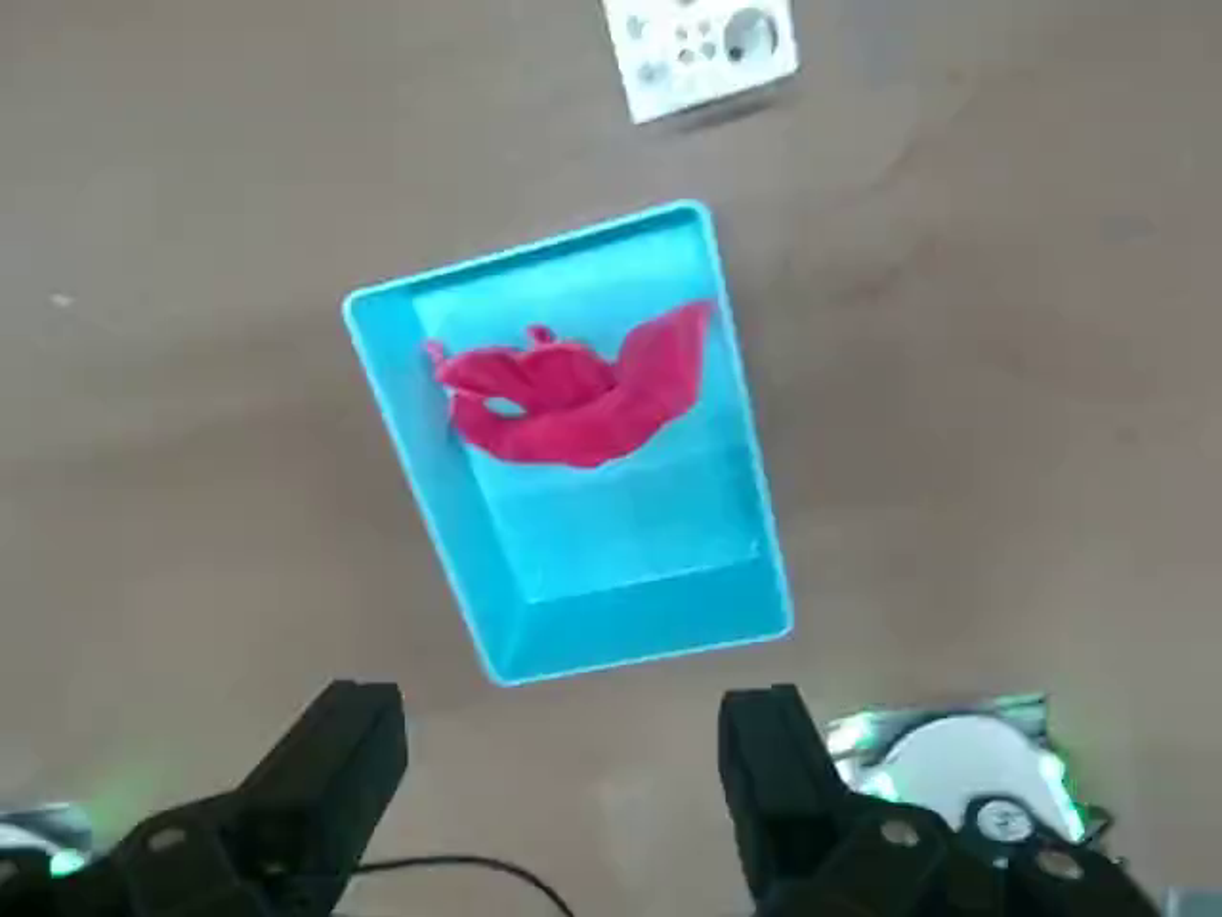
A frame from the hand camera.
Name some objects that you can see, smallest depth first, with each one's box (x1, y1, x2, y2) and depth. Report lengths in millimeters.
1. white power strip: [603, 0, 798, 124]; 494 mm
2. pink cloth: [428, 302, 712, 468]; 575 mm
3. blue plastic tray: [344, 203, 792, 686]; 644 mm

